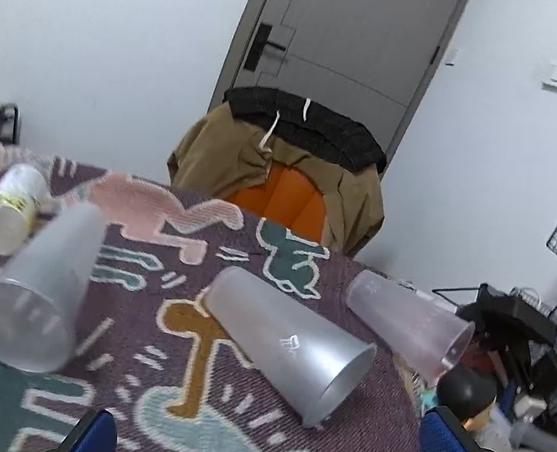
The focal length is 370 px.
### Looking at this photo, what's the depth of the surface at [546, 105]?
Approximately 0.778 meters.

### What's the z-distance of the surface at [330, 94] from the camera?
The depth is 1.602 meters.

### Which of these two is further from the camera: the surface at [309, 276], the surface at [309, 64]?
The surface at [309, 64].

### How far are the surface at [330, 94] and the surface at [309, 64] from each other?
About 0.170 meters, straight-line.

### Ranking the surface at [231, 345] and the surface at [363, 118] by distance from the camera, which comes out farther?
That's the surface at [363, 118].

